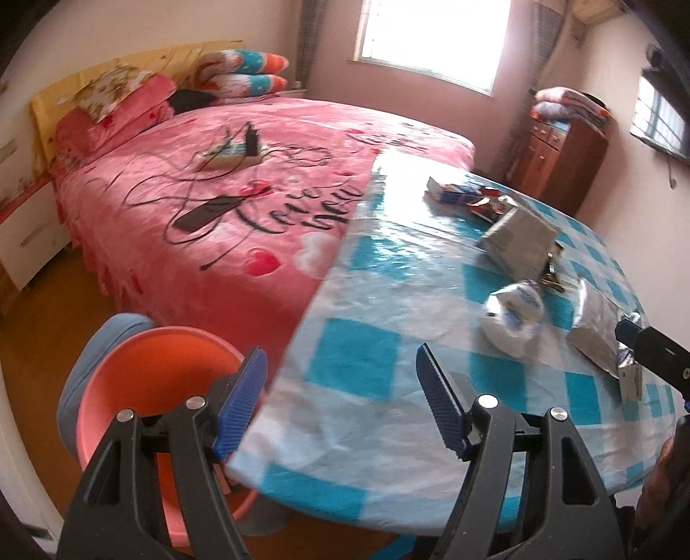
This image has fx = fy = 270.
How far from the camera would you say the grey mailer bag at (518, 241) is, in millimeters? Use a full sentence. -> The grey mailer bag at (518, 241) is at a depth of 253 mm.
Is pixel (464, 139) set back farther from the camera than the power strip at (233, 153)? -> Yes.
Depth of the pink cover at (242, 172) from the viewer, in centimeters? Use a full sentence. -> In this image, the depth of the pink cover at (242, 172) is roughly 58.8 cm.
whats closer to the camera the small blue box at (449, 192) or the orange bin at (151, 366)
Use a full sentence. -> In the comparison between the small blue box at (449, 192) and the orange bin at (151, 366), the closer to the camera is the orange bin.
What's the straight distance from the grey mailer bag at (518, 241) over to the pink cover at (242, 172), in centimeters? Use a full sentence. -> The vector from the grey mailer bag at (518, 241) to the pink cover at (242, 172) has a length of 60.4 cm.
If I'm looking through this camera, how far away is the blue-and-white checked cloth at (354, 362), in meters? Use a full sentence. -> Relative to the camera, the blue-and-white checked cloth at (354, 362) sits at a depth of 0.168 m.
